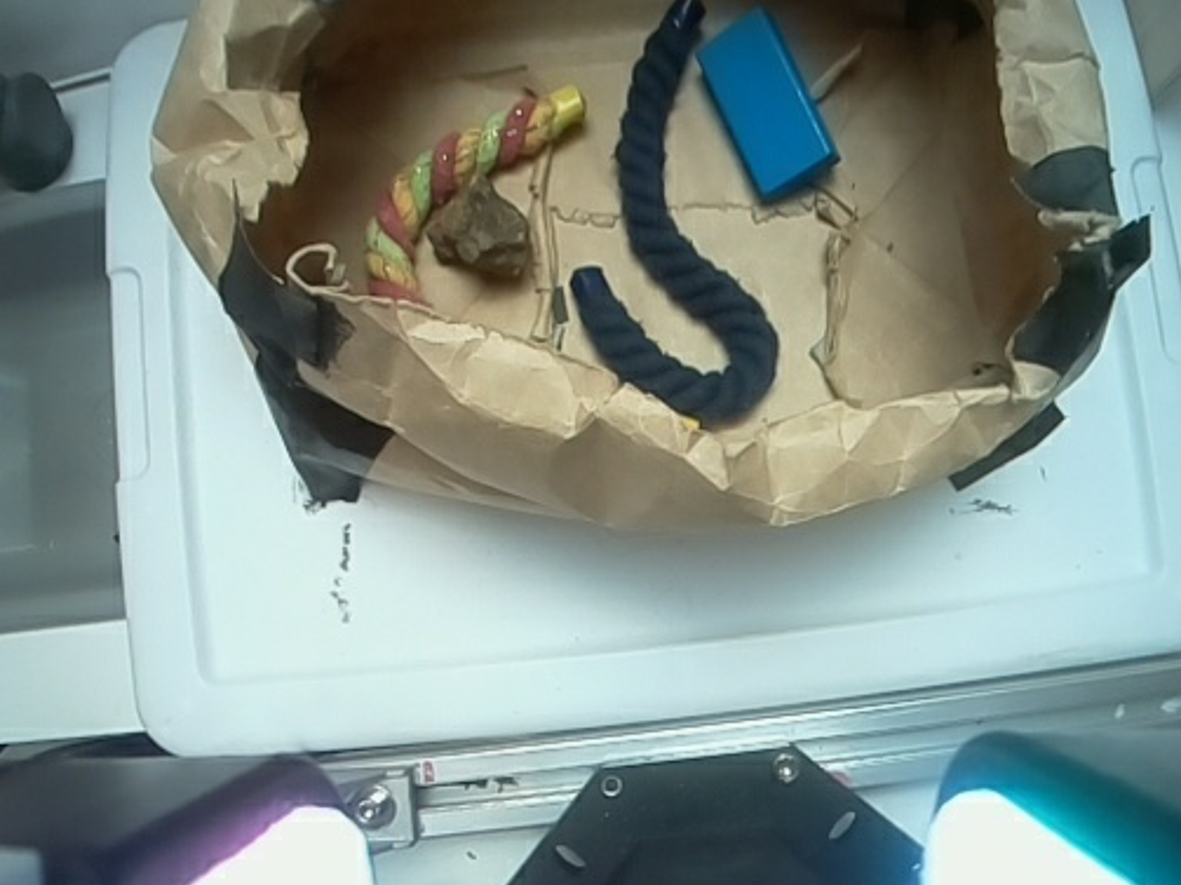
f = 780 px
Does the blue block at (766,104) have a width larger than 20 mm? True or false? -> True.
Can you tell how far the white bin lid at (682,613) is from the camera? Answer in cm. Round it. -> Around 29 cm.
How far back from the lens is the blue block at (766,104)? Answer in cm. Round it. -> Around 28 cm.
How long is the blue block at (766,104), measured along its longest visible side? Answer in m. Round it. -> Around 0.07 m.
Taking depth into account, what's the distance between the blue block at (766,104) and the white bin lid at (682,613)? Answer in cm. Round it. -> Around 19 cm.
